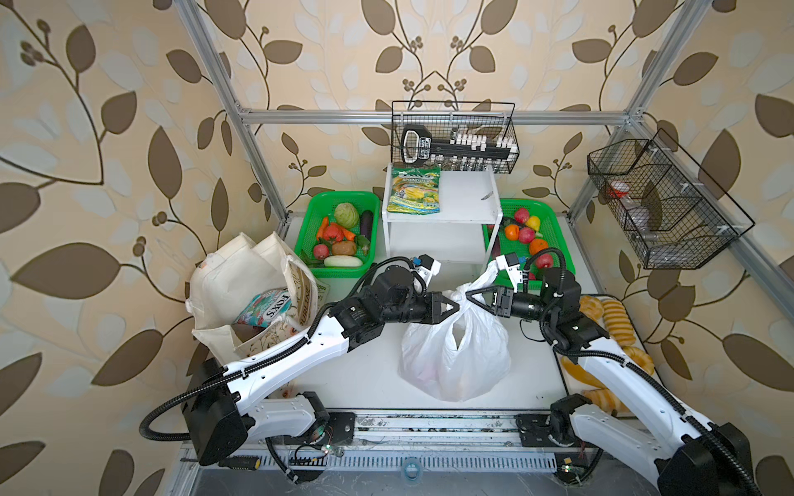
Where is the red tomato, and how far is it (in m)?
(333, 231), 1.085 m
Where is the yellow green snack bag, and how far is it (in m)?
(414, 191), 0.784 m
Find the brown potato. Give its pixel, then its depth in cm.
(339, 248), 104.5 cm
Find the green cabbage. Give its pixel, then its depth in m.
(346, 215), 1.104 m
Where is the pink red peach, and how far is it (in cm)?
(527, 235), 108.8 cm
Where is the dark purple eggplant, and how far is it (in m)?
(366, 228), 1.123 m
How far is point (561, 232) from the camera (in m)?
1.04
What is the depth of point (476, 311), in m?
0.70
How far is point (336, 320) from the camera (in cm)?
52.2
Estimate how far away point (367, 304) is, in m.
0.57
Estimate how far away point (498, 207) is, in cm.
74.7
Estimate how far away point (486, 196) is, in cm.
80.8
